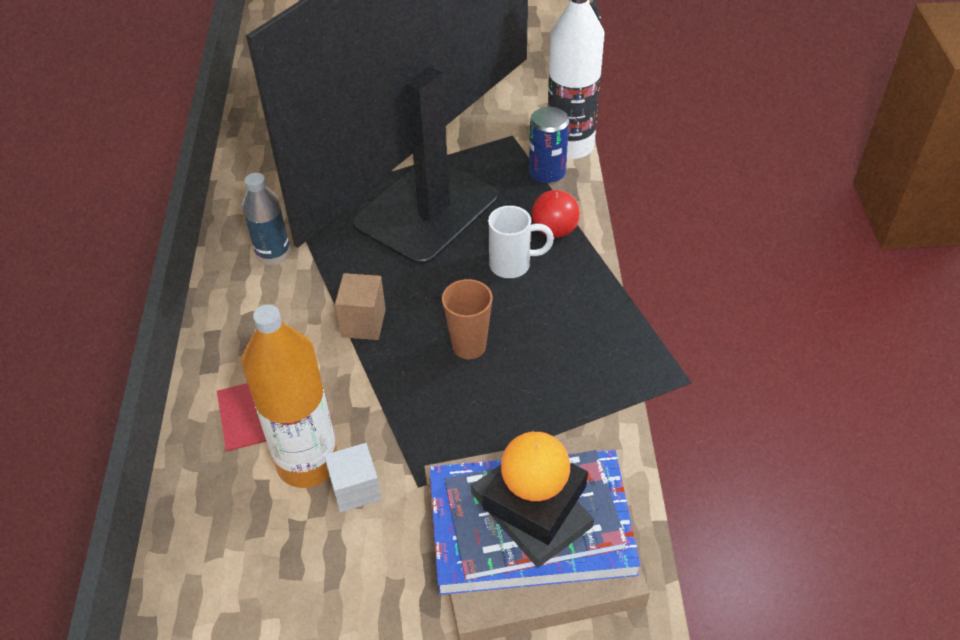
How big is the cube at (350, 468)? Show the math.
Physical span ≈ 7.7 cm
Opposite edges: (345, 449), (361, 505)
Span in the image = √((361 - 345)² + (505 - 449)²) = 58 px
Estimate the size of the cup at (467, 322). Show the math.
Physical span ≈ 11.9 cm
Opposite edges: (467, 279), (467, 358)
Span in the image = 358 - 279 = 79 px
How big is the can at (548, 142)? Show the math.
Physical span ≈ 13.0 cm
Opposite edges: (547, 182), (550, 107)
Span in the image = √((550 - 547)² + (182 - 107)²) = 75 px
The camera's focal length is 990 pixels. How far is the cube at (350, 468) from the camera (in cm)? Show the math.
Distance from the camera = focal length × physical span / span in the image = 990 × 7.7 / 58 = 131.4 cm
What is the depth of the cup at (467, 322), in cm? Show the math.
Distance from the camera = focal length × physical span / span in the image = 990 × 11.9 / 79 = 149.1 cm
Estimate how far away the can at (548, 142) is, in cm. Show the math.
Distance from the camera = focal length × physical span / span in the image = 990 × 13.0 / 75 = 171.6 cm
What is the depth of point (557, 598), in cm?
120.1
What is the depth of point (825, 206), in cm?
256.7
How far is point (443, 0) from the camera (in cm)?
145.8
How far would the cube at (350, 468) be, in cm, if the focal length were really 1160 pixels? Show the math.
Distance from the camera = focal length × physical span / span in the image = 1160 × 7.7 / 58 = 154.0 cm
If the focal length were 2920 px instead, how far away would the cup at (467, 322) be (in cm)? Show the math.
Distance from the camera = focal length × physical span / span in the image = 2920 × 11.9 / 79 = 439.8 cm
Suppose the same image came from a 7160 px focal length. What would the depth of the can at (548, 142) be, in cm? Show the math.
Distance from the camera = focal length × physical span / span in the image = 7160 × 13.0 / 75 = 1241.1 cm
